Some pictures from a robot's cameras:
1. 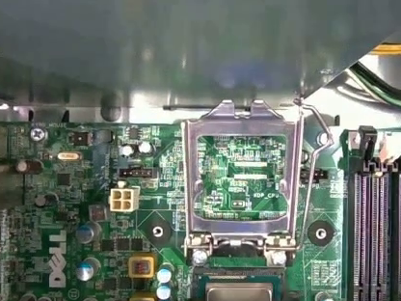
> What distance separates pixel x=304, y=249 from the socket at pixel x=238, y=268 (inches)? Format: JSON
{"answer_in": 1.3}
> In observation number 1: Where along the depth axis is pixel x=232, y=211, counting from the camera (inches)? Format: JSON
{"answer_in": 6.9}
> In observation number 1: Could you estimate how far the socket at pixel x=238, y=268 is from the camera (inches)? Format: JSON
{"answer_in": 6.6}
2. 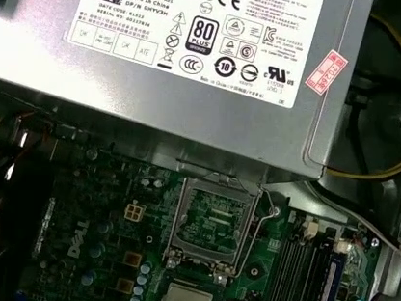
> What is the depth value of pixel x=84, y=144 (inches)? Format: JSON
{"answer_in": 10.6}
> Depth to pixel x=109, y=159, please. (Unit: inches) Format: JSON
{"answer_in": 10.5}
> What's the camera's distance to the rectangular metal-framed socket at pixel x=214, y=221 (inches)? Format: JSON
{"answer_in": 10.3}
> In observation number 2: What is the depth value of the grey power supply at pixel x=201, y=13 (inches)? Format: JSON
{"answer_in": 5.1}
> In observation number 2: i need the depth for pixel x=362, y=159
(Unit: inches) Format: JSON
{"answer_in": 10.7}
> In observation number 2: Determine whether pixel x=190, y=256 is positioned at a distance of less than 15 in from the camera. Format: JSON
{"answer": true}
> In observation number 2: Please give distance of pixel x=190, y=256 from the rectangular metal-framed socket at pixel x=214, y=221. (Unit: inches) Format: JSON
{"answer_in": 1.1}
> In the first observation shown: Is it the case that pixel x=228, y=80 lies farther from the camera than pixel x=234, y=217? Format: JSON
{"answer": false}
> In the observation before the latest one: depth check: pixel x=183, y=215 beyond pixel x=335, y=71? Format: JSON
{"answer": true}
